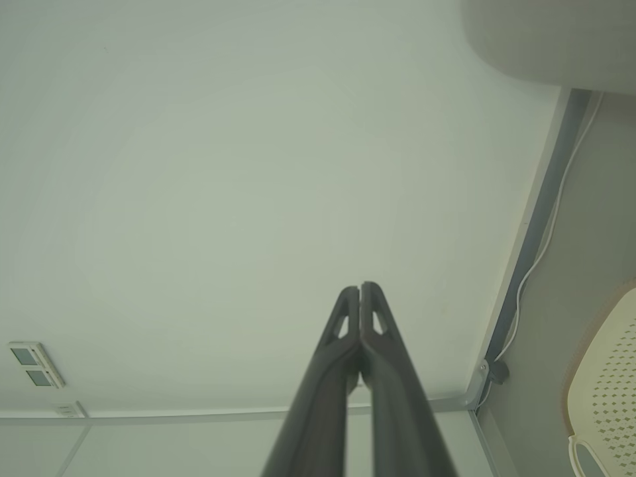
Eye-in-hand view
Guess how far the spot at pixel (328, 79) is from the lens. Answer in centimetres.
62.7 cm.
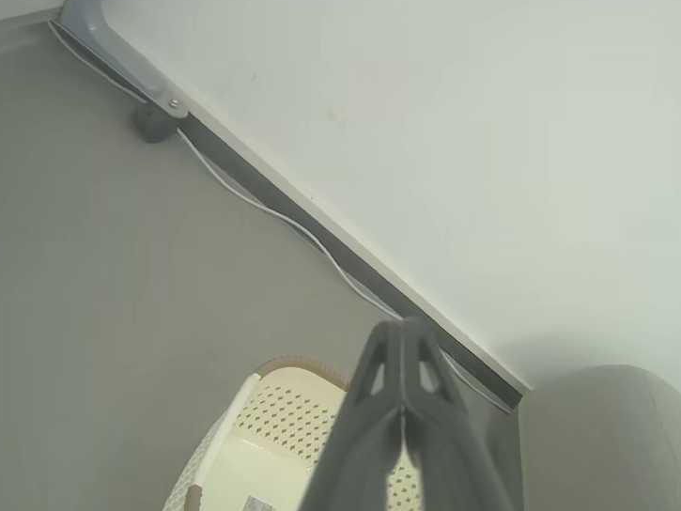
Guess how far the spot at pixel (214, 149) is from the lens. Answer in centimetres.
83.8 cm.
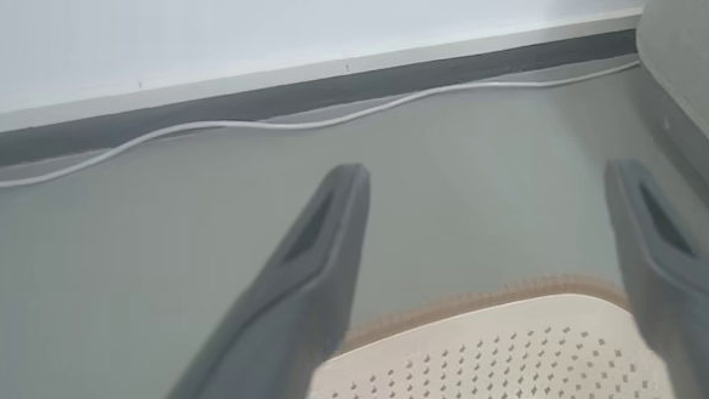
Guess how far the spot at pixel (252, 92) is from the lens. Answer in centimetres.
70.2 cm.
